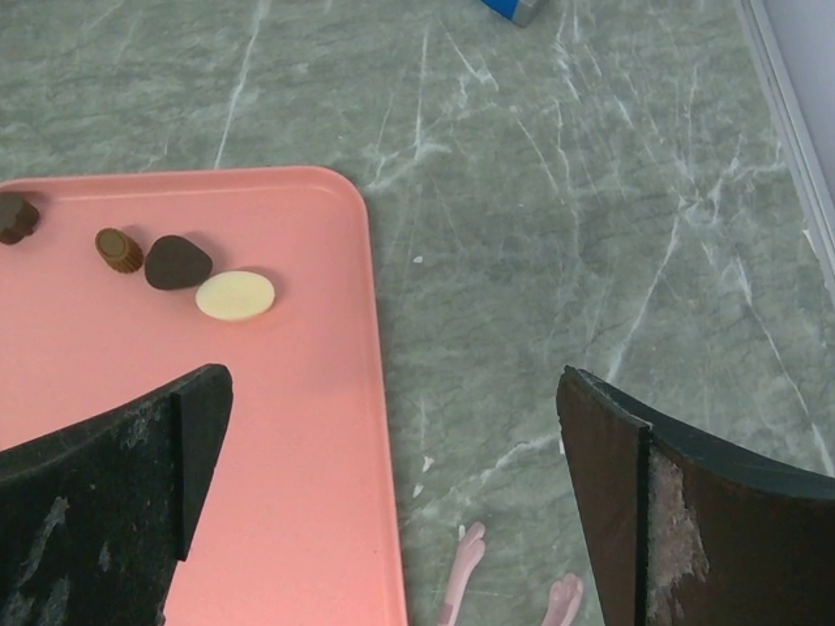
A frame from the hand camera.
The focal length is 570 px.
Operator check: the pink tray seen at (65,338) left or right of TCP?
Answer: left
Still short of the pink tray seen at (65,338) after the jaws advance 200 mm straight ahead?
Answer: no
